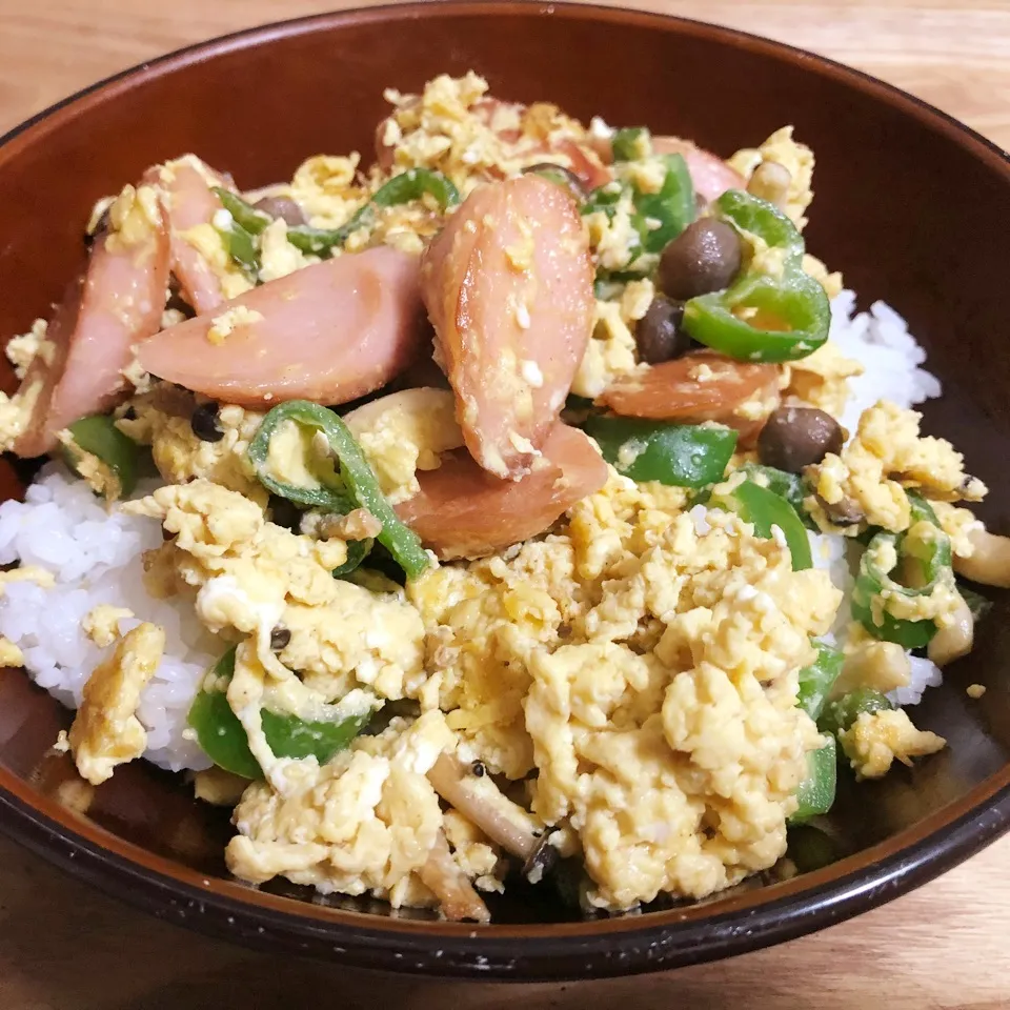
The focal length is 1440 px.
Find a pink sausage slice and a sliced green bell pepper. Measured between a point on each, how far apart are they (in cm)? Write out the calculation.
Pink sausage slice: pixel (510, 315), depth ~ 21.0 cm
Sliced green bell pepper: pixel (275, 730), depth ~ 19.2 cm
Difference across the image ~ 6.6 cm
Depth difference = 21.0 - 19.2 = 1.8 cm
Total distance = sqrt(difference across the image**2 + depth difference**2) = sqrt(6.6**2 + 1.8**2) = 6.8 cm
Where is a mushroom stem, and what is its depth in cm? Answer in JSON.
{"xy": [484, 807], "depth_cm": 19.1}
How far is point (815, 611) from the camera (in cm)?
19.3
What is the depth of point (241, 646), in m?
0.192
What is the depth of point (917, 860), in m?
0.173
